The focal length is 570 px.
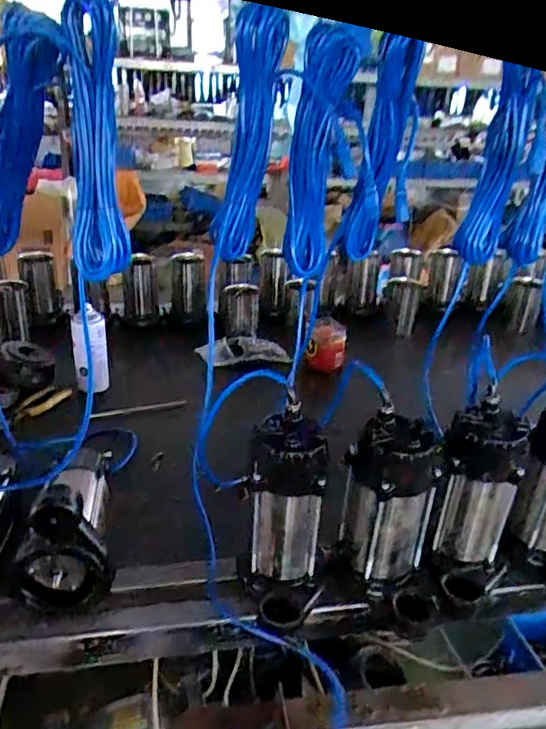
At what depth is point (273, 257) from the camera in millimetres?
1509

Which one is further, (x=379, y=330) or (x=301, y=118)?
(x=379, y=330)

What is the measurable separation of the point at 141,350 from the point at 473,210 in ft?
2.772

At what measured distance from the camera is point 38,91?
825 mm

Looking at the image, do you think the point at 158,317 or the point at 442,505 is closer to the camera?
the point at 442,505

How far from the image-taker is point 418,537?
28.06 inches

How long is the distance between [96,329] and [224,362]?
305 millimetres

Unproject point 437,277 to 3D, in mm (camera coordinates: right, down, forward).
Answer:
(466, -246, 1629)

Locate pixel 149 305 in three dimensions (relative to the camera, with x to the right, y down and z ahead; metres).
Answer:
(-0.352, -0.168, 1.638)

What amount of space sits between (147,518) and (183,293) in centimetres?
82.7

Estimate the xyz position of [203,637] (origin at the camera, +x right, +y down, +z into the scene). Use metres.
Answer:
(-0.085, 0.337, 0.710)

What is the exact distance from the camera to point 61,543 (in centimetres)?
66.2

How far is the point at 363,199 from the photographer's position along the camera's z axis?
33.49 inches

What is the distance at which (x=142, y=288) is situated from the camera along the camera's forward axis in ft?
5.199

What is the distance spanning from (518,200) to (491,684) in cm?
70.5

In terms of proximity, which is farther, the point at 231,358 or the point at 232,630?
the point at 231,358

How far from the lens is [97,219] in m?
0.821

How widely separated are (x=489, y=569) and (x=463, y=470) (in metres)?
0.148

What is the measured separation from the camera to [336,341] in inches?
51.60

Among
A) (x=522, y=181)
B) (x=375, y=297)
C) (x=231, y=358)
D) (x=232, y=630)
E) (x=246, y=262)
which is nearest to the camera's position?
(x=232, y=630)

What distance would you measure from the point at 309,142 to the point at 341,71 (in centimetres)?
10.2

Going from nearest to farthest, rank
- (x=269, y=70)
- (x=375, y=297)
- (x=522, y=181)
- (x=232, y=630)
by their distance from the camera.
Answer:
(x=232, y=630)
(x=269, y=70)
(x=522, y=181)
(x=375, y=297)

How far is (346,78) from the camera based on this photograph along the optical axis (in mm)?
806
